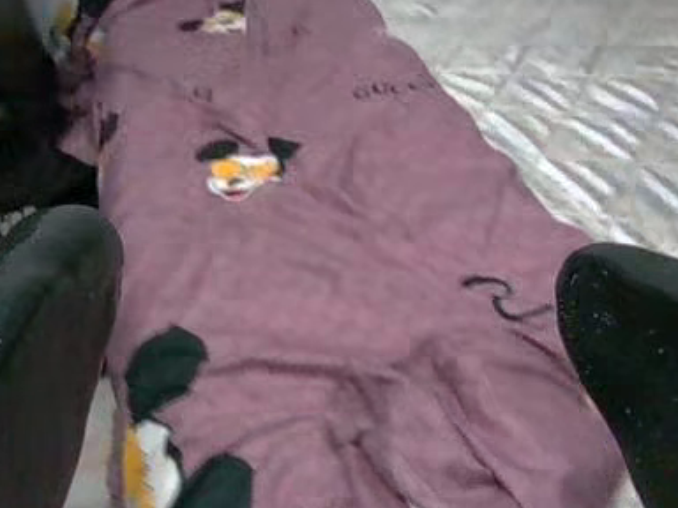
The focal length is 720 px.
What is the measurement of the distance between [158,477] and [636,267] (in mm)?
509

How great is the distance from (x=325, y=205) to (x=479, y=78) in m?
0.330

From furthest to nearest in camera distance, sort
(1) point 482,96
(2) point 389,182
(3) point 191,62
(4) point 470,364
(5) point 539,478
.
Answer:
(3) point 191,62
(1) point 482,96
(2) point 389,182
(4) point 470,364
(5) point 539,478

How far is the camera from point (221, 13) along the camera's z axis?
3.924 feet

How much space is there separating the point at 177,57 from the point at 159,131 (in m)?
0.223

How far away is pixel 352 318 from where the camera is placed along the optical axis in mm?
601

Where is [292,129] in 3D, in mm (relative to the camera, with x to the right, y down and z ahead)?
(-58, -152, 867)

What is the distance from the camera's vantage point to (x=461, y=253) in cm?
64.2

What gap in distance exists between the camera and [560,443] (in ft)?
1.441

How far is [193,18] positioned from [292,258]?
2.308 feet

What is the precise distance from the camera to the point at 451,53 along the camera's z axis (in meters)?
1.003

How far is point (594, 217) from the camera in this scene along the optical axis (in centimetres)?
68.4

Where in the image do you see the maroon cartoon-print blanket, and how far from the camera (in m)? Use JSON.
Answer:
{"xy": [315, 304], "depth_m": 0.620}

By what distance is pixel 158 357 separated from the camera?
61.5 cm

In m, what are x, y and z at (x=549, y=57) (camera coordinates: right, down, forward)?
(0.278, -0.261, 0.950)

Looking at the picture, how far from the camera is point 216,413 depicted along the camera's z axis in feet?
1.795

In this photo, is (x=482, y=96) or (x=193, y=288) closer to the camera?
(x=193, y=288)
